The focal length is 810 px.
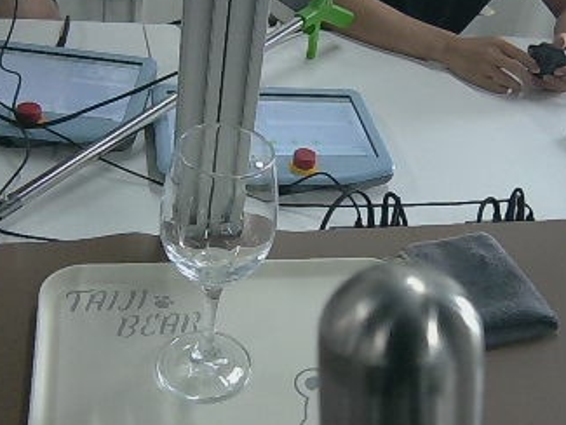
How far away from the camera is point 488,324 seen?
0.674m

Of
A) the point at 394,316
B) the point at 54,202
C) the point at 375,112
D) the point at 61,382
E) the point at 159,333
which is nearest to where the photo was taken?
the point at 394,316

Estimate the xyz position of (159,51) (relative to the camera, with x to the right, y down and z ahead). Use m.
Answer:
(-0.190, -0.248, 1.261)

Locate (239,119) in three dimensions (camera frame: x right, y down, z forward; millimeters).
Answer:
(-34, -75, 650)

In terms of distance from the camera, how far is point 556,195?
3.531ft

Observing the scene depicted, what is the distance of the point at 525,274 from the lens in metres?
0.760

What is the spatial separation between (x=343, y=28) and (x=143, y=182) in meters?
0.590

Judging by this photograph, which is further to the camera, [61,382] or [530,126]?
[530,126]

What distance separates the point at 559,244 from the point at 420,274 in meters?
0.755

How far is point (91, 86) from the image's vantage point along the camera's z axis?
1111 millimetres

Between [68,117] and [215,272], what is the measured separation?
57.9 centimetres

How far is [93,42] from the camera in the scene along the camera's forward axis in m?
1.257

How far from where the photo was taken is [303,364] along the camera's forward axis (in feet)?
2.073

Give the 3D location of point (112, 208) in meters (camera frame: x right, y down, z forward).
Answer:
(-0.193, -0.005, 0.935)

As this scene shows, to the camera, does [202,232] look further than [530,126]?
No

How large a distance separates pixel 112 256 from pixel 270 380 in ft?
0.617

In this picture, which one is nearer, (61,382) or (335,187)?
(61,382)

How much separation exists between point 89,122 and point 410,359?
983 mm

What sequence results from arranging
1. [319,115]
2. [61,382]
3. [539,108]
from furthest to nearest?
[539,108] > [319,115] > [61,382]

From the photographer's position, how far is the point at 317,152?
1045 millimetres

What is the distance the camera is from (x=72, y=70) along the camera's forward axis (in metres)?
1.140

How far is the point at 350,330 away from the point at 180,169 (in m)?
0.413

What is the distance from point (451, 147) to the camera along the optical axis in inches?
45.39
